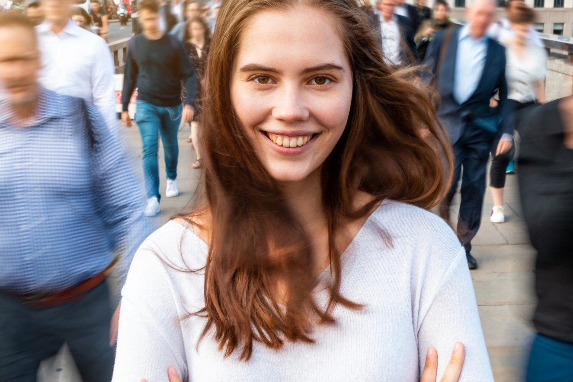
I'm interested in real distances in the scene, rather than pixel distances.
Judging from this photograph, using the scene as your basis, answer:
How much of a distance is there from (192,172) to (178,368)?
9661 millimetres

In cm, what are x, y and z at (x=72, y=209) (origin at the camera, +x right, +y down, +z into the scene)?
(-72, 6, 310)

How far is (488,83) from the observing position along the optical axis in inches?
261

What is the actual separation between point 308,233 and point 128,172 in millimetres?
1873

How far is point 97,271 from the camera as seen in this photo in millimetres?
3161

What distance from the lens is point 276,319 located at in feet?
4.39

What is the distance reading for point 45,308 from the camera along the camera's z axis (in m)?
3.05

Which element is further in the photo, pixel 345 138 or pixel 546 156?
pixel 546 156

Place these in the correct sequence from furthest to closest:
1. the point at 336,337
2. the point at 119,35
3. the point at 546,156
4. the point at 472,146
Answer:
the point at 119,35 > the point at 472,146 > the point at 546,156 > the point at 336,337

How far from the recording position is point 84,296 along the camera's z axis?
10.3 ft

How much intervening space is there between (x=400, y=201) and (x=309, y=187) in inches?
6.1

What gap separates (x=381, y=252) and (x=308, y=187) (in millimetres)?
173

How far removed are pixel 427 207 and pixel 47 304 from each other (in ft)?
6.05

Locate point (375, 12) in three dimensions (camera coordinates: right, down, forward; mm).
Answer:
(156, -312, 1625)

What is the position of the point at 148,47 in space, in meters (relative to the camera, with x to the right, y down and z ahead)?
(-1.24, -1.29, 8.42)

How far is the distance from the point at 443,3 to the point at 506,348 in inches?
370

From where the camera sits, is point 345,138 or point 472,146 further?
point 472,146

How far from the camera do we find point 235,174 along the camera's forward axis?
1.45 metres

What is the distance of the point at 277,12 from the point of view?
1389 mm

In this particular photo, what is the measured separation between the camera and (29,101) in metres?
3.11

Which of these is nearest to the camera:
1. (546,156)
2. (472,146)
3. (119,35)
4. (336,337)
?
(336,337)

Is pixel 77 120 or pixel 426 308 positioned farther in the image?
pixel 77 120

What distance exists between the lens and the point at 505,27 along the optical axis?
8.13 m
